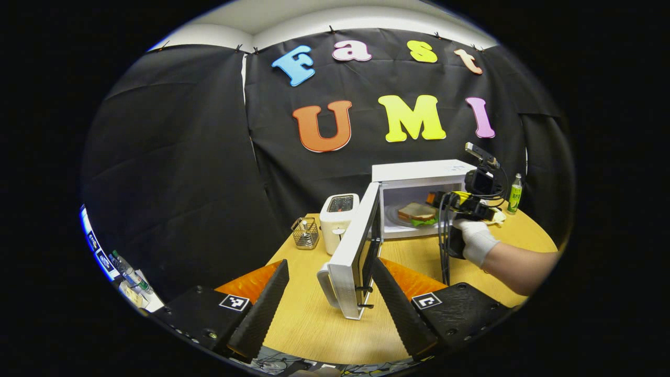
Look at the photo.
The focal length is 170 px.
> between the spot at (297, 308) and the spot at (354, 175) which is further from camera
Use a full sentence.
Of the spot at (297, 308) and the spot at (354, 175), the one with the larger depth is the spot at (354, 175).
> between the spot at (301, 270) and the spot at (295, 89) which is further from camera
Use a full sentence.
Of the spot at (301, 270) and the spot at (295, 89), the one with the larger depth is the spot at (295, 89).
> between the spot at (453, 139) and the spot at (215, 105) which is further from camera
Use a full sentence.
Of the spot at (453, 139) and the spot at (215, 105), the one with the larger depth is the spot at (453, 139).
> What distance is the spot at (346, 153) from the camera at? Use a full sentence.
From the lens, the spot at (346, 153) is about 81.7 cm away.
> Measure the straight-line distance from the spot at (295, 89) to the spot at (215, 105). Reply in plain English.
Straight-line distance, the spot at (295, 89) to the spot at (215, 105): 44.2 cm.
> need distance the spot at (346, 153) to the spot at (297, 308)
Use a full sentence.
The spot at (346, 153) and the spot at (297, 308) are 76.0 cm apart.
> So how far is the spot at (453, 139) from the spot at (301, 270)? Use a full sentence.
From the spot at (453, 139) to the spot at (301, 270) it is 98.4 cm.
